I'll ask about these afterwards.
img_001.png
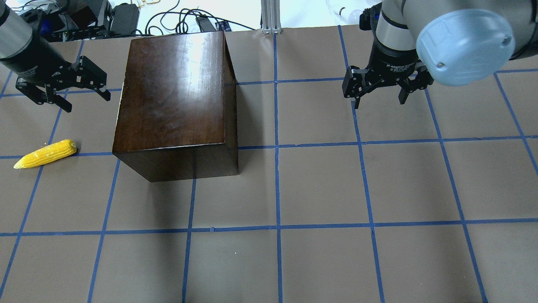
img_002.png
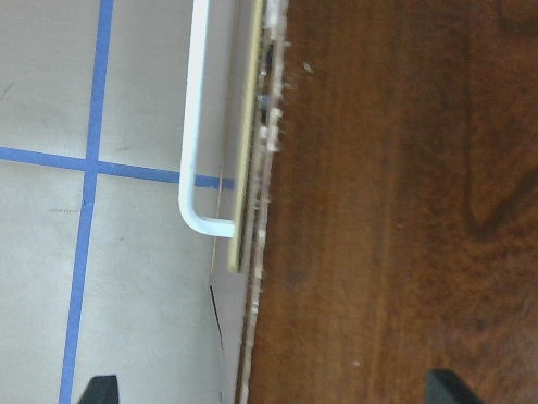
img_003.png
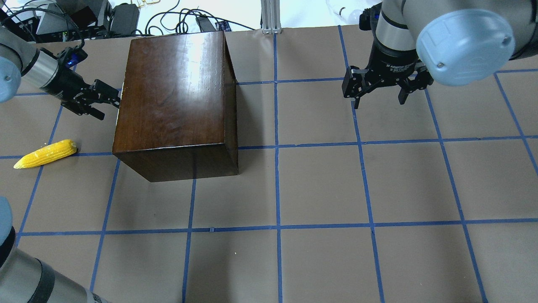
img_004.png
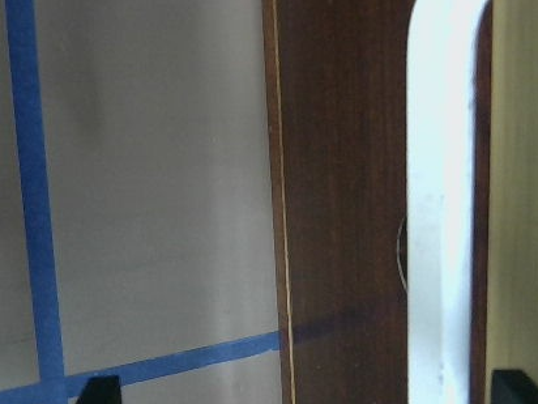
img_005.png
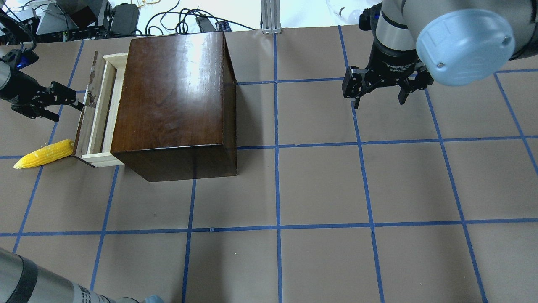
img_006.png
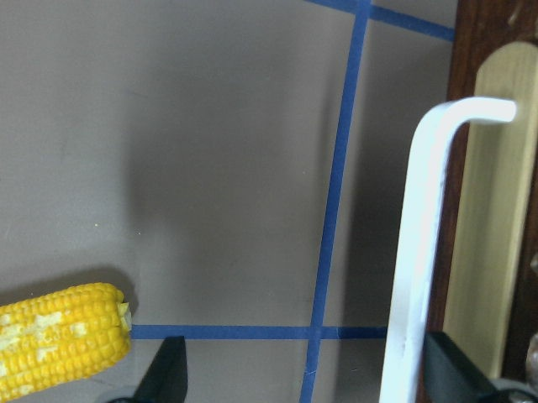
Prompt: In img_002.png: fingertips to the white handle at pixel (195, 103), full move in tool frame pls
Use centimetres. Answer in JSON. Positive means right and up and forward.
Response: {"right_cm": -3.3, "up_cm": 10.0, "forward_cm": 14.5}

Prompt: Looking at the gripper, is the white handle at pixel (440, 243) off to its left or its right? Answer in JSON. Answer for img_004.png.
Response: {"estimate": "right"}

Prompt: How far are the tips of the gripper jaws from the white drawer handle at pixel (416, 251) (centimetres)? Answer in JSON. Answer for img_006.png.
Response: {"estimate_cm": 6.0}

